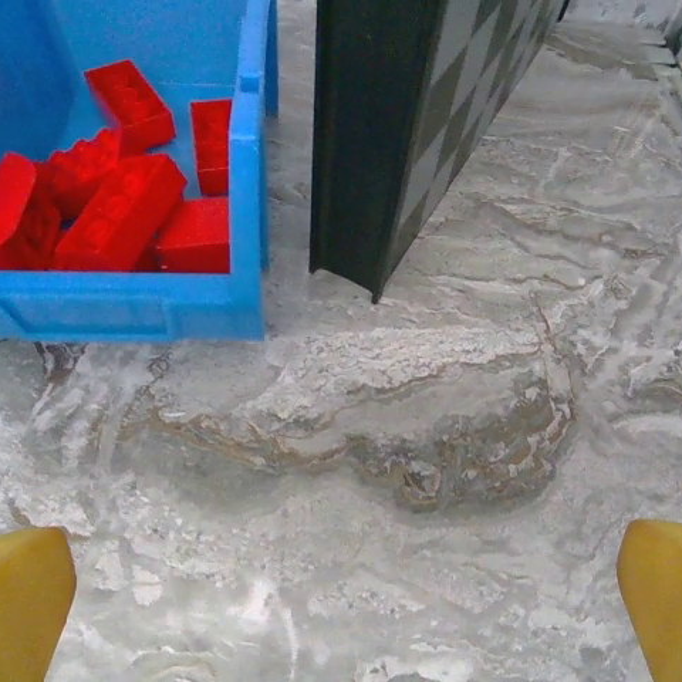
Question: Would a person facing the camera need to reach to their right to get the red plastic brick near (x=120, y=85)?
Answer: yes

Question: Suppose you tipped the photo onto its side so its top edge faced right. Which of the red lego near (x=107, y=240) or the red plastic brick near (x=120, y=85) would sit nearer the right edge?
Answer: the red plastic brick

